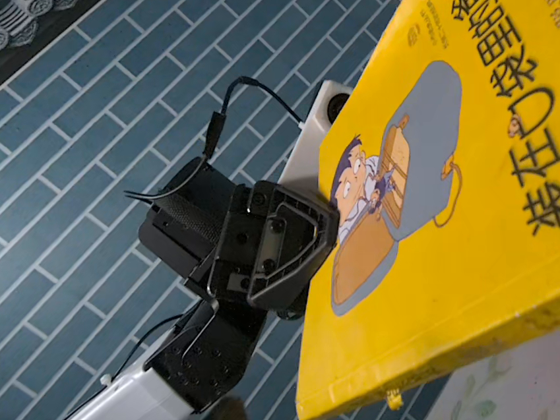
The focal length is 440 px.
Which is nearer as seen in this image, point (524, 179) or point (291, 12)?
point (524, 179)

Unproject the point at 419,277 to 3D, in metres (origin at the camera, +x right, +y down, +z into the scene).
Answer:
(0.045, 0.021, 0.142)

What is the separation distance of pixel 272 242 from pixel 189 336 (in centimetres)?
13.5

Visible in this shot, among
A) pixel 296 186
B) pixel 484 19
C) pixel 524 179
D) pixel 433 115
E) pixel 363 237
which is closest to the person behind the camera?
pixel 524 179

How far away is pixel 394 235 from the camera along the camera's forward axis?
16.6 cm

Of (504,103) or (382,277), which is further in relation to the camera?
(382,277)

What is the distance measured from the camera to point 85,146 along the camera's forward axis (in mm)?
795

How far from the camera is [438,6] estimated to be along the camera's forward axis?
0.159 m

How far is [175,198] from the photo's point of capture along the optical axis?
33.3 cm

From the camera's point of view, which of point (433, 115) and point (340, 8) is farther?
point (340, 8)

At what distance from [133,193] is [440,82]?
1.068 feet

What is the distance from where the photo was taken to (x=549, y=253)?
0.088 meters

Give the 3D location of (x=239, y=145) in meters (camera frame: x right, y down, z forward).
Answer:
(-0.060, -0.106, 0.810)

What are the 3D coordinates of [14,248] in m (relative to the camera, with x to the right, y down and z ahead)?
(-0.361, 0.043, 0.789)

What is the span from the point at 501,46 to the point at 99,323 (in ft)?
2.538

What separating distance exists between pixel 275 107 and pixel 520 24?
72.0cm

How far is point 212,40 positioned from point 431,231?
746mm

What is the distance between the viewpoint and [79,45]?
79.6cm

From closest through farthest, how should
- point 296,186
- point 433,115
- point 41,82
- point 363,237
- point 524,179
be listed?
point 524,179
point 433,115
point 363,237
point 296,186
point 41,82

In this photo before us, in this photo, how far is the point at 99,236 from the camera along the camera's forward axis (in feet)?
2.610

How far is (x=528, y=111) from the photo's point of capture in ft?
0.335

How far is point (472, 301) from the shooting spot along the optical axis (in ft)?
0.367

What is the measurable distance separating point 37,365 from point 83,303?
92mm
